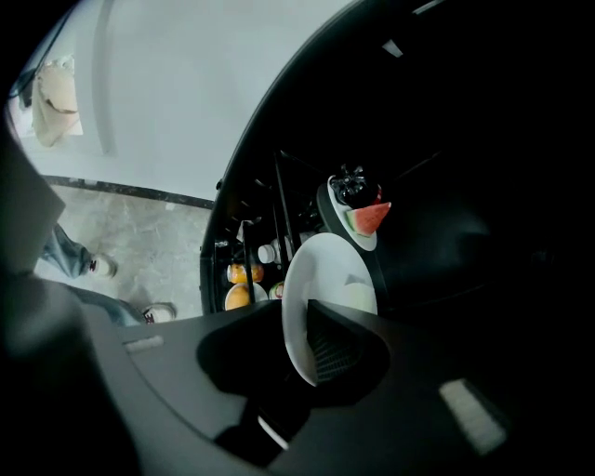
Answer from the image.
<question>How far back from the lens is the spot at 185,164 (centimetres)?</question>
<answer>47.3</answer>
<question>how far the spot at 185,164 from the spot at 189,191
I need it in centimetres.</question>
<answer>17.7</answer>
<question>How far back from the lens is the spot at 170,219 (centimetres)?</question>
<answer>60.0</answer>
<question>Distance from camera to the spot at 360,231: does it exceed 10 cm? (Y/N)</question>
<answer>Y</answer>
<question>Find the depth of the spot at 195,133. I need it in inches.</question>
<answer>14.7</answer>
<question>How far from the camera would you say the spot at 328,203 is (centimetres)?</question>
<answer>21.2</answer>
